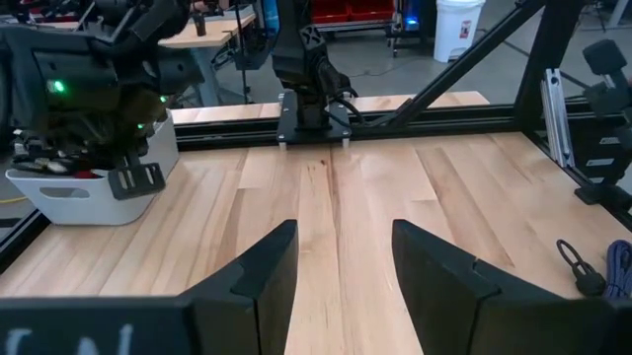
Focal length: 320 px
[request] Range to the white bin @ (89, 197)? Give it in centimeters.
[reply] 38.1
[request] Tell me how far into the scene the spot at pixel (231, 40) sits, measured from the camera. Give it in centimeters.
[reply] 169.1
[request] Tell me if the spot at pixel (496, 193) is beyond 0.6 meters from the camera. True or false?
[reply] False.
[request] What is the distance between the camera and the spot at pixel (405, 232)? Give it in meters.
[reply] 0.094
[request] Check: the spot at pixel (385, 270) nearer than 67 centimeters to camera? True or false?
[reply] True.
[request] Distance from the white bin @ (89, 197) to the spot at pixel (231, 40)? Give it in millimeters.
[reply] 1527
